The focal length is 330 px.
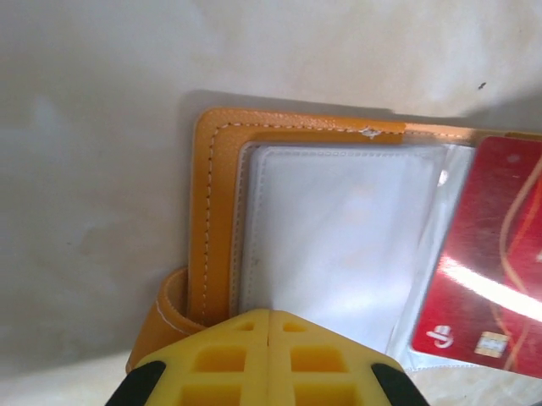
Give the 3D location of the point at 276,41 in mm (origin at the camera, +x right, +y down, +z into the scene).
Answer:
(2, -36, 74)

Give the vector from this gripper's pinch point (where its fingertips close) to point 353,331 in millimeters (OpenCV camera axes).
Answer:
(28, 8, 16)

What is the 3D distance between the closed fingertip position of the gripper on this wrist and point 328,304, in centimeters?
2.0

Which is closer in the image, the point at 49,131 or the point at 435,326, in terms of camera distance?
the point at 49,131

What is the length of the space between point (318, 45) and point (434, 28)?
0.119 feet

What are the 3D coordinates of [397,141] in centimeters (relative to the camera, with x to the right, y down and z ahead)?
(3.7, -1.8, 9.2)

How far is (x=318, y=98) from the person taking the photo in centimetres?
8.3

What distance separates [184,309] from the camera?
0.280 feet

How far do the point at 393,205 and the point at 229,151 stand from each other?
51 millimetres

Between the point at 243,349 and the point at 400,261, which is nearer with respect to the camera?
the point at 243,349

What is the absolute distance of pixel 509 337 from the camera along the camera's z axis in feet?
0.40

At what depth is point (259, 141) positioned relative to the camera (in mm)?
76

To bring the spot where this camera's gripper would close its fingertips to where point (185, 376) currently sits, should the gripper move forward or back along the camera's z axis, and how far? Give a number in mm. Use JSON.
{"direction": "back", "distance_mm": 35}

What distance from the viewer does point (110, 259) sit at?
0.08 metres

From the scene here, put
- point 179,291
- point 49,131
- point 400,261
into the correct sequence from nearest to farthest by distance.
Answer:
1. point 49,131
2. point 179,291
3. point 400,261

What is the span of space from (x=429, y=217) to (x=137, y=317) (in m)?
0.09

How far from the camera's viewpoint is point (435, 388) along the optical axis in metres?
0.18

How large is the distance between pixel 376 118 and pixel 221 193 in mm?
49

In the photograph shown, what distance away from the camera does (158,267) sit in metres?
0.08

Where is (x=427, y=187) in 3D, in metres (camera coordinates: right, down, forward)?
(0.048, -0.006, 0.099)

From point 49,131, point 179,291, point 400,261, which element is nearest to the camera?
point 49,131

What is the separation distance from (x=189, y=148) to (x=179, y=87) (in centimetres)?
1.3

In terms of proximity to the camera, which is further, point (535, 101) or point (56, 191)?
point (535, 101)

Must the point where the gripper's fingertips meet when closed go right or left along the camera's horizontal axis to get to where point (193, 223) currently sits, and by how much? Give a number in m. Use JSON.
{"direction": "left", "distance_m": 0.017}

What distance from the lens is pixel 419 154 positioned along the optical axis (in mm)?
93

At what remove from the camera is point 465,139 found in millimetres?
104
